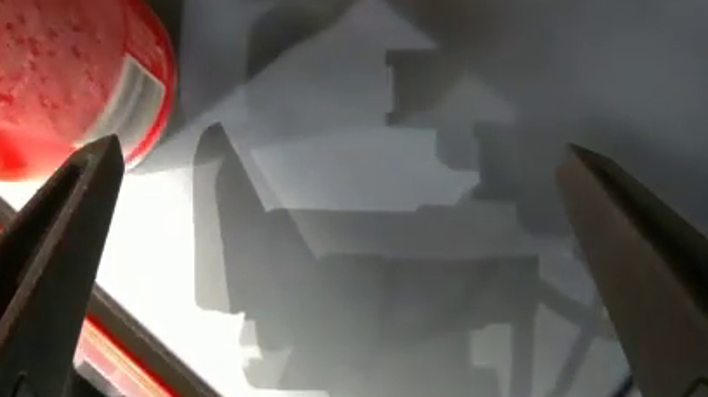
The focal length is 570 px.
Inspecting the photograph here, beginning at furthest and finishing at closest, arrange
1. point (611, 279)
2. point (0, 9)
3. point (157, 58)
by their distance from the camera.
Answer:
point (157, 58) > point (611, 279) > point (0, 9)

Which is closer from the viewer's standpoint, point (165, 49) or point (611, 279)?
point (611, 279)

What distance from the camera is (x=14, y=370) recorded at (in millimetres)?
73

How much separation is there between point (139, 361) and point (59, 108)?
9.1 centimetres

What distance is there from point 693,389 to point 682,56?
0.153 m

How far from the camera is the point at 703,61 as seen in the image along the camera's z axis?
0.201m

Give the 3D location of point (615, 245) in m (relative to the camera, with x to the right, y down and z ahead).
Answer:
(0.046, 0.008, 0.105)

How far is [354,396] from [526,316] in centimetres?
6.0

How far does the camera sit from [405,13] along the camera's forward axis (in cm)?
19.2

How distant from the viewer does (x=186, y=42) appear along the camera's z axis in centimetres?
18.3

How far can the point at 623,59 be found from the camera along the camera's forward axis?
0.199 metres

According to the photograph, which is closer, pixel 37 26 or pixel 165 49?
pixel 37 26

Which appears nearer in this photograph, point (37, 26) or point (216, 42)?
point (37, 26)

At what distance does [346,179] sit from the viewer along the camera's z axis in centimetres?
18.5

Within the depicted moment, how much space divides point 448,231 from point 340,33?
0.244 ft

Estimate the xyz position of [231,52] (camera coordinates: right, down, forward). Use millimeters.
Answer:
(-41, -49, 185)

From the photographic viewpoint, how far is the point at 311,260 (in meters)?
0.182

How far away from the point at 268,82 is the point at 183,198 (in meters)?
0.047

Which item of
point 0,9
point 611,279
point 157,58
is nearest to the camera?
point 0,9

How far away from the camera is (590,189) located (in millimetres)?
113

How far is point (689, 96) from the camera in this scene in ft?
0.656

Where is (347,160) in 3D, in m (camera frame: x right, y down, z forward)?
(-0.002, -0.012, 0.186)

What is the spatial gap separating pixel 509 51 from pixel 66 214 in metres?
0.153
